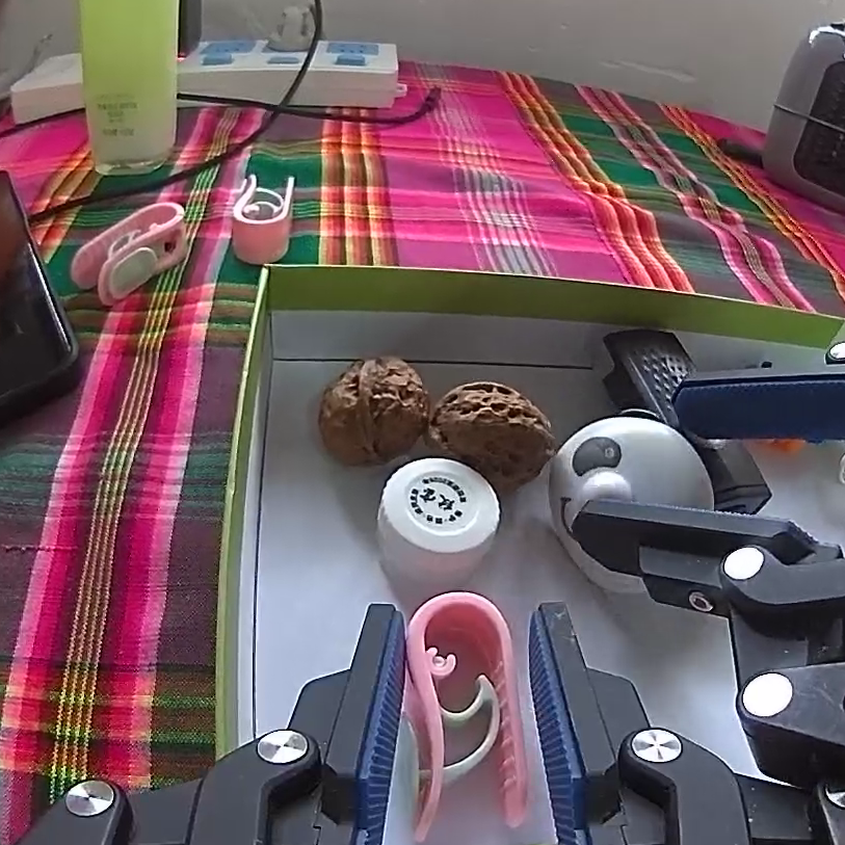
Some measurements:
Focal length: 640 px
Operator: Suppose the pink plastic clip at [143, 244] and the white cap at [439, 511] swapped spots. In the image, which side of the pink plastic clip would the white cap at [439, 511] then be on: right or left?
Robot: Left.
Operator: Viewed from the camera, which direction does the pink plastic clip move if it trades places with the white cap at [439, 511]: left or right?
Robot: Right.
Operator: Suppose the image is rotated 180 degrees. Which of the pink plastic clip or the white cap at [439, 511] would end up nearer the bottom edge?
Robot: The pink plastic clip.
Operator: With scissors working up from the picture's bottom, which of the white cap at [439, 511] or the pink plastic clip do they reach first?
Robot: The white cap.
